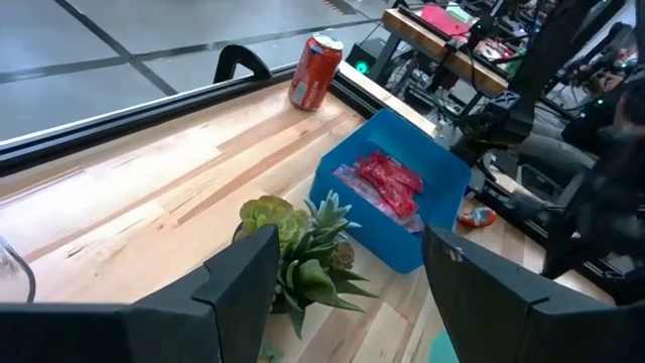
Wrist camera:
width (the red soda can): 2.6 in
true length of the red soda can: 5.1 in
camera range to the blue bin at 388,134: 23.5 in
